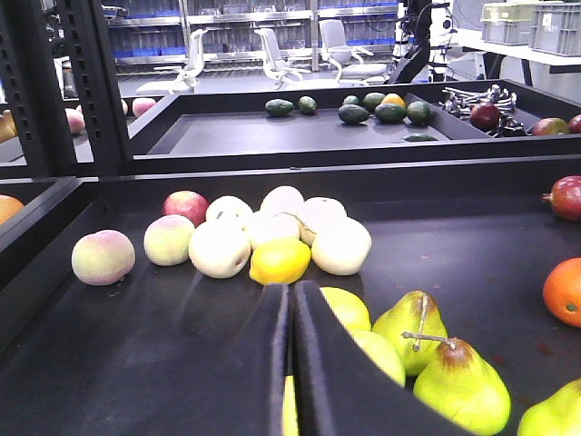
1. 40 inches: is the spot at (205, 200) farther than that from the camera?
No.
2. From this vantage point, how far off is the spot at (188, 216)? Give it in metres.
I'd estimate 0.742 metres.
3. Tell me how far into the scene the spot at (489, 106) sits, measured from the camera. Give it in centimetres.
Somewhere near 125.0 centimetres.
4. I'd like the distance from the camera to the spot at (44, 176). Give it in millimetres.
Roughly 891 millimetres from the viewpoint.
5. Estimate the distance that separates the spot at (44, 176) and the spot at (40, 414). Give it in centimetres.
Close to 56.9 centimetres.
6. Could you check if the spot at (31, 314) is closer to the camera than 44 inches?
Yes.
